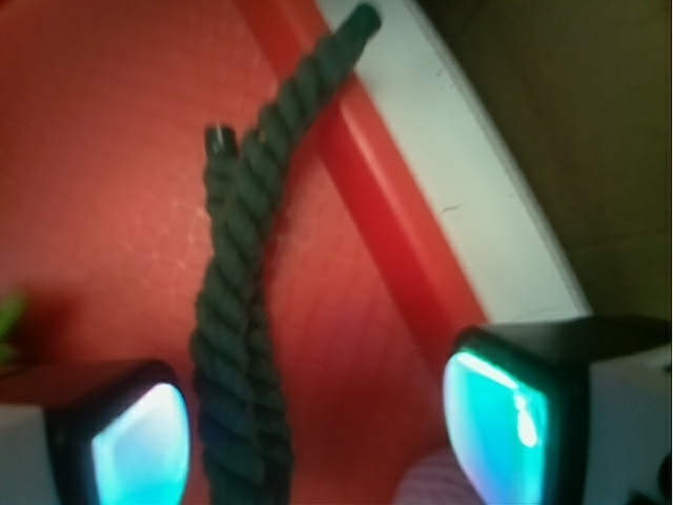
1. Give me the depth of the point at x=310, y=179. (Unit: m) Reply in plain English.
0.099 m, roughly.
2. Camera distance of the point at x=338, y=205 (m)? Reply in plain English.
Estimated at 0.099 m.
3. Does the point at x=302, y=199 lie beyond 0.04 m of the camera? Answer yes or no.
yes
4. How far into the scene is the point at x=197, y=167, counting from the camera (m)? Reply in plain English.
Around 0.099 m.
